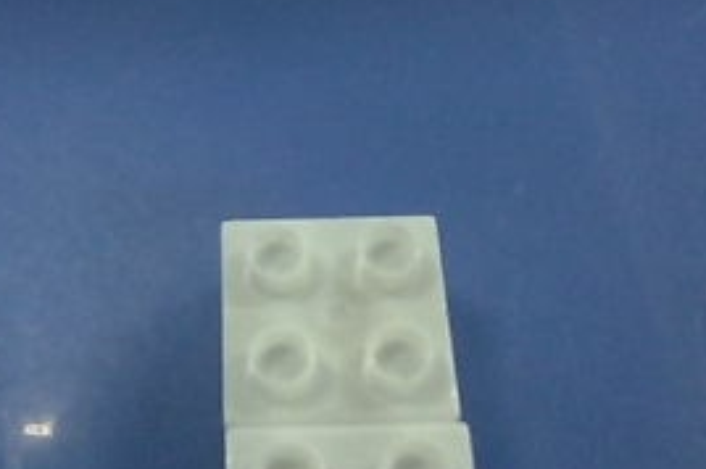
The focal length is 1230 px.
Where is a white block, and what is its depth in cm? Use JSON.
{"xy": [333, 306], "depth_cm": 17.3}
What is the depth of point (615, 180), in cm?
21.1
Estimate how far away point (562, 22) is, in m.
0.230
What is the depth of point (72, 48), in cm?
22.4
